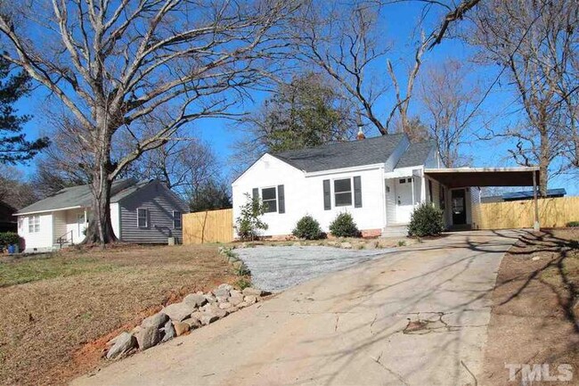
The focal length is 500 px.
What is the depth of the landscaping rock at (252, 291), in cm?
870.3
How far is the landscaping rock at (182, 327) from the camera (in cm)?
715.6
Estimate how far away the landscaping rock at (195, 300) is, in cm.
799.6
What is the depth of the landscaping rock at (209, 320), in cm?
748.8
